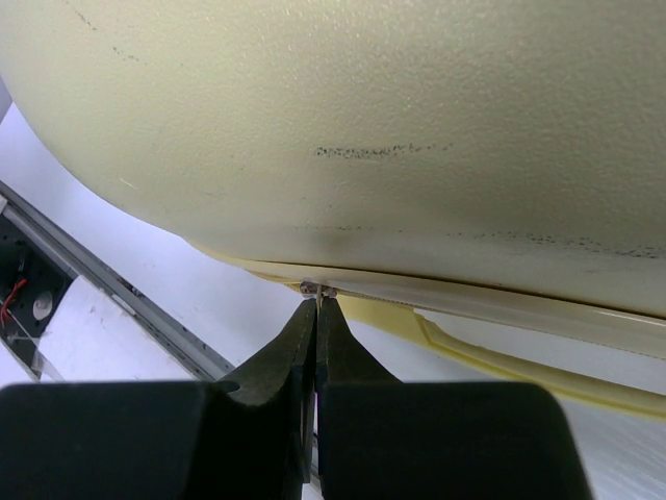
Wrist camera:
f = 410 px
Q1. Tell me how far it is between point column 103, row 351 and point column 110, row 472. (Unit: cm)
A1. 40.7 cm

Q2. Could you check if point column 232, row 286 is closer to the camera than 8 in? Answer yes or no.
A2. no

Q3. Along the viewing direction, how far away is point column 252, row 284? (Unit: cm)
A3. 32.5 cm

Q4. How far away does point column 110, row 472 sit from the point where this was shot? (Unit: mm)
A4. 29 mm

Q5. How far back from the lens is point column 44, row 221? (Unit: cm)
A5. 47.1 cm

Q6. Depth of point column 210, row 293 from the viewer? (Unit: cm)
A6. 34.0 cm

